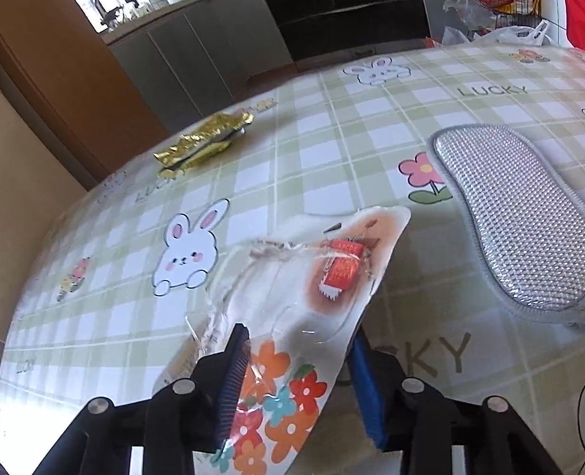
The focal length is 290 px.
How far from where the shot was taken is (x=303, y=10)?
4.598ft

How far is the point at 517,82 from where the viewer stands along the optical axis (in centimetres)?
23.6

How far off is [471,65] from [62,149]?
916 mm

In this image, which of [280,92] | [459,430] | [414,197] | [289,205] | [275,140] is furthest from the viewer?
[280,92]

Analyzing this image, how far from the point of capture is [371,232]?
0.449ft

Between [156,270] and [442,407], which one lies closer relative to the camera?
[442,407]

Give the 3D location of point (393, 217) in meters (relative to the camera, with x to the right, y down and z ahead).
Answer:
(0.050, -0.010, 0.140)

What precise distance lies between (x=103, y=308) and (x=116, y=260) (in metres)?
0.060

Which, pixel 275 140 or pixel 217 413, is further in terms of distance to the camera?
pixel 275 140

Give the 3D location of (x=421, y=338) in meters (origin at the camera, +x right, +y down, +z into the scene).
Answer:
(0.066, 0.051, 0.133)

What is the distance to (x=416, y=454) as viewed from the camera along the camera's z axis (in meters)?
0.047

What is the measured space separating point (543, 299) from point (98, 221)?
50.7 centimetres

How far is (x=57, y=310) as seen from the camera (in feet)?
0.953

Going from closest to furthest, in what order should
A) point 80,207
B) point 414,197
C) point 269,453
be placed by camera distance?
point 269,453 → point 414,197 → point 80,207

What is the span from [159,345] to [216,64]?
168.5cm

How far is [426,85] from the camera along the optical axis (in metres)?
0.279

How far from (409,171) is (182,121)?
1209 millimetres

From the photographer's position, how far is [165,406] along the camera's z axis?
0.064 meters

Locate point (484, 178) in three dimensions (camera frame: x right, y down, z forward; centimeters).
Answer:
(12.0, -4.0, 15.4)

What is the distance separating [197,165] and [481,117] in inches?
12.40

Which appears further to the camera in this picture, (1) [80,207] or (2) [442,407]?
(1) [80,207]

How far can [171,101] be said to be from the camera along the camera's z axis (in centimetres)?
108.8

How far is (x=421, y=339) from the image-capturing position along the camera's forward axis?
133 millimetres
